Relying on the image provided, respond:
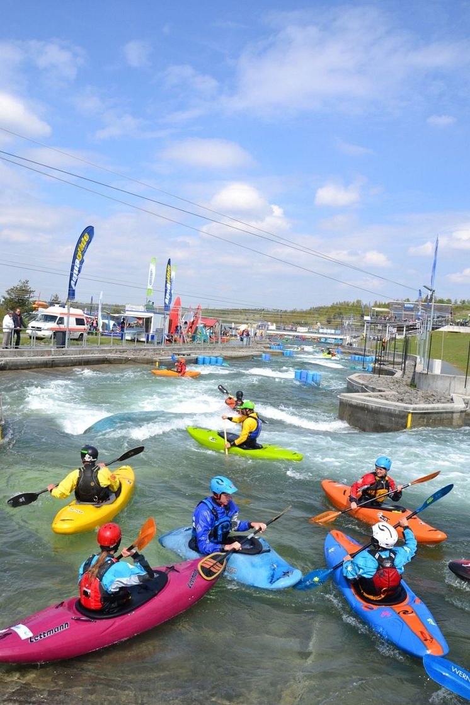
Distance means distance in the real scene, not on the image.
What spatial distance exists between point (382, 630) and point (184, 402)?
42.8ft

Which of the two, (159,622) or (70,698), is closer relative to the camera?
(70,698)

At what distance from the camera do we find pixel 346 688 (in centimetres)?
424

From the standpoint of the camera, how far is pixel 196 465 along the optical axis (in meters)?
10.2

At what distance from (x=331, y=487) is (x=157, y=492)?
2934 millimetres

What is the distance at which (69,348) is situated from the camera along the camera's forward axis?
23.3 m

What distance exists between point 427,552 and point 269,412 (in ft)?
32.0

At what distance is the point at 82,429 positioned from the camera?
12516 mm

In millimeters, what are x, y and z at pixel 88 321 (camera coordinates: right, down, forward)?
(-10179, -2145, 35094)

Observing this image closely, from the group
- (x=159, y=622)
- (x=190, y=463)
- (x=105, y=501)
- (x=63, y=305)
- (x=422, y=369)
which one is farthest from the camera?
(x=63, y=305)

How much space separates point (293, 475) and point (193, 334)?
28.6 meters

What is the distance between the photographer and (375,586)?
16.6 feet

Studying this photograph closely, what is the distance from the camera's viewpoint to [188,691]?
4.02 m

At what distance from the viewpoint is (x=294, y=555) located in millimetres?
6621

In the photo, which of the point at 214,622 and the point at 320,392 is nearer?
the point at 214,622

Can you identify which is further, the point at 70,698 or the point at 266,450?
the point at 266,450

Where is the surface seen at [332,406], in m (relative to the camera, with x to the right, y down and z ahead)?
(3.69, 2.02, 19.02)

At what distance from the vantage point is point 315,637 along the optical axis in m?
4.91

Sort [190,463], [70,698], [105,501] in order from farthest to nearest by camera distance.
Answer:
[190,463] → [105,501] → [70,698]

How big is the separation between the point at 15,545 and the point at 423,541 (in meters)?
5.46

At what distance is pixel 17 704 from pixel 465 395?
15444 mm

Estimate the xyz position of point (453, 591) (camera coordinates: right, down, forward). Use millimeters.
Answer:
(2567, 2815, 5938)

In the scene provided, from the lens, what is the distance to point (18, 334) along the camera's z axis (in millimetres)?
21531
